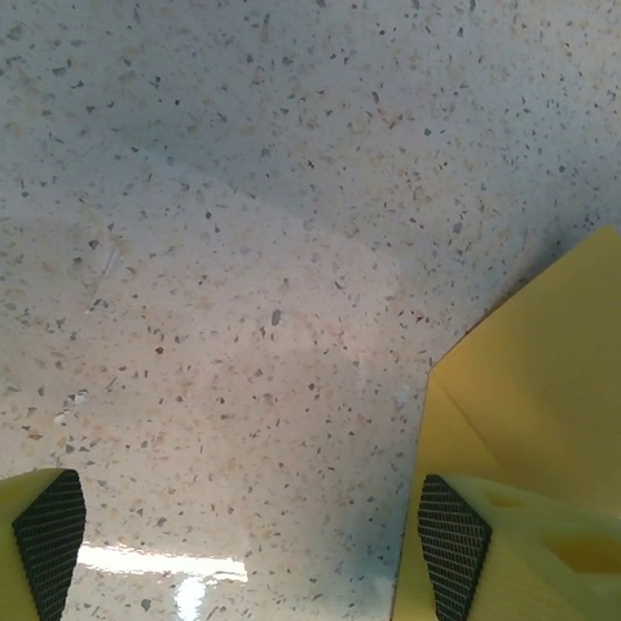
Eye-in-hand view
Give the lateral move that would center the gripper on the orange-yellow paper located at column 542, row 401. 0.118 m right
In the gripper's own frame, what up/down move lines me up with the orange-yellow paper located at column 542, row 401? 0.052 m down
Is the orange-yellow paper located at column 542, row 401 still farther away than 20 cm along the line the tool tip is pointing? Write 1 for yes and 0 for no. 0
